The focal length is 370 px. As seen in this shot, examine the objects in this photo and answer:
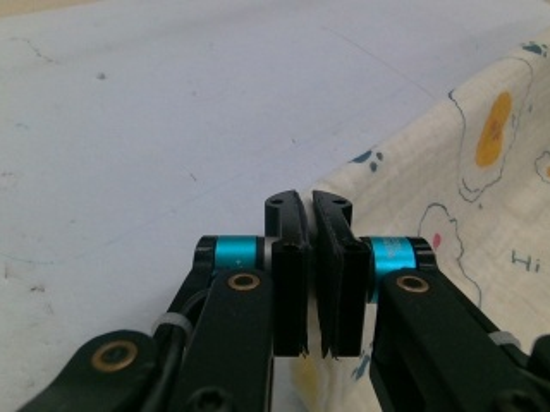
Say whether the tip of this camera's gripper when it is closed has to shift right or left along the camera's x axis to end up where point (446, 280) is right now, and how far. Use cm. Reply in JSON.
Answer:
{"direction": "right", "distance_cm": 2.6}

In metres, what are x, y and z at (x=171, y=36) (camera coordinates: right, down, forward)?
(-0.078, -0.127, 0.275)

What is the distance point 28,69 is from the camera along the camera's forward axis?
0.223 m

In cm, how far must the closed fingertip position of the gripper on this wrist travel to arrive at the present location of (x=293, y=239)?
3.1

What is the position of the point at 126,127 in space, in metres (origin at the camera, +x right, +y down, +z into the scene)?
(-0.083, -0.044, 0.205)

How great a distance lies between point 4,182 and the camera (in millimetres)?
168

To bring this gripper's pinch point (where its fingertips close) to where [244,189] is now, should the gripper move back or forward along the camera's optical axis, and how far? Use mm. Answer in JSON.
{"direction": "forward", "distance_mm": 79}

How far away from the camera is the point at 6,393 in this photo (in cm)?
11.7

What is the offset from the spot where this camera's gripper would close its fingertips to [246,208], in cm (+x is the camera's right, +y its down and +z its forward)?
(-2.2, -0.5, 7.1)

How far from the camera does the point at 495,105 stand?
188 millimetres

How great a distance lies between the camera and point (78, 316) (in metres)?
0.137

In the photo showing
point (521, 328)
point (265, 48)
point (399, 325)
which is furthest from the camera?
point (265, 48)

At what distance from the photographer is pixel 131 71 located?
24.0cm

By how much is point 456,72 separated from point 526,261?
0.623 ft

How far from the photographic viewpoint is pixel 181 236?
16.7 cm

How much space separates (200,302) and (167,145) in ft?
0.477

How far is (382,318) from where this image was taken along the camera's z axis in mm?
72

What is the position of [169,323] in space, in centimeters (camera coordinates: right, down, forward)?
(-1.9, 2.1, 6.6)

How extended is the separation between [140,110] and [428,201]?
0.166 meters

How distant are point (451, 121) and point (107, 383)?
16.6 centimetres

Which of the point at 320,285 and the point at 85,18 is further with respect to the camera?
the point at 85,18

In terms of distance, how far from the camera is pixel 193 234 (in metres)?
0.169

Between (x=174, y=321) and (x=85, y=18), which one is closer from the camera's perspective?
(x=174, y=321)

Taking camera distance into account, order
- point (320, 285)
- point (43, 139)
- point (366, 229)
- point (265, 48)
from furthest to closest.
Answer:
point (265, 48)
point (43, 139)
point (366, 229)
point (320, 285)

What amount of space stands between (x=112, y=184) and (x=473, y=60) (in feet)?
1.061

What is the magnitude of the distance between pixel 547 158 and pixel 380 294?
244mm
